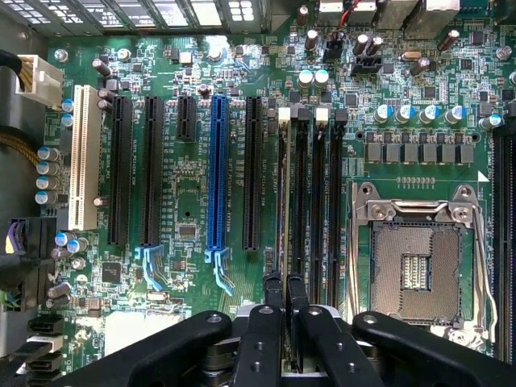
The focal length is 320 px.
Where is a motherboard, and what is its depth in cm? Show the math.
Position in the image: (318, 152)
Edges: (38, 193), (492, 180)
Span in pixels = √((492 − 38)² + (193 − 180)²) = 454 px
True span ≈ 26.9 cm
Depth = focal length × true span / span in pixels = 320 × 26.9 / 454 = 19.0 cm
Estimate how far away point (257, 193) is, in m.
0.19
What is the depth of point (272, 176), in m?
0.19
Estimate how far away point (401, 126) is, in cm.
18.6
